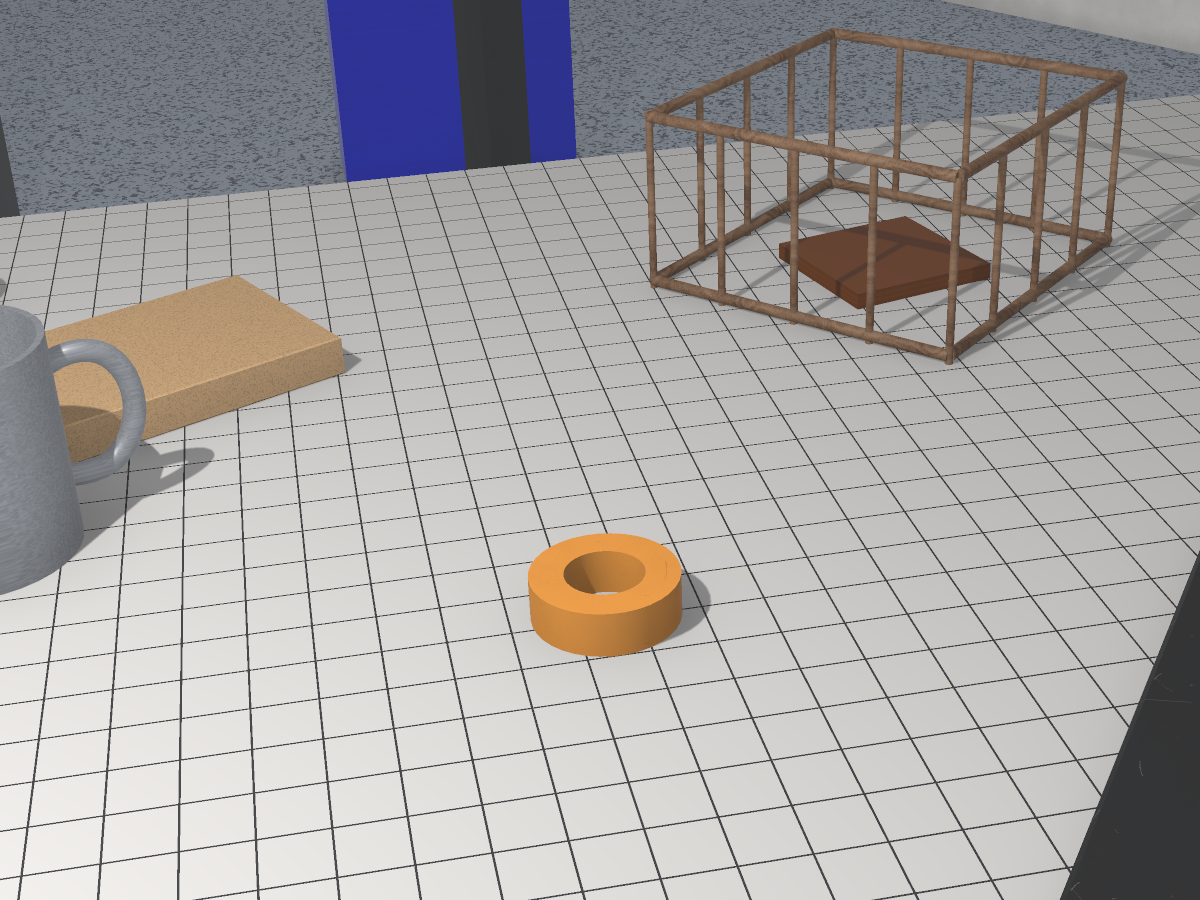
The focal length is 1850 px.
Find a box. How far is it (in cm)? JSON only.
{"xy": [191, 360], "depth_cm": 90.4}
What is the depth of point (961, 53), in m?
1.04
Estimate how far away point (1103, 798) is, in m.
0.60
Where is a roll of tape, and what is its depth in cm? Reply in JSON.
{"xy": [605, 615], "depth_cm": 69.0}
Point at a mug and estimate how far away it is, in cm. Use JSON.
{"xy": [41, 447], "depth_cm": 75.0}
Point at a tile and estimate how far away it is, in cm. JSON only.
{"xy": [898, 261], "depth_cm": 100.8}
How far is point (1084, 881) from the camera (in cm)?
56.1
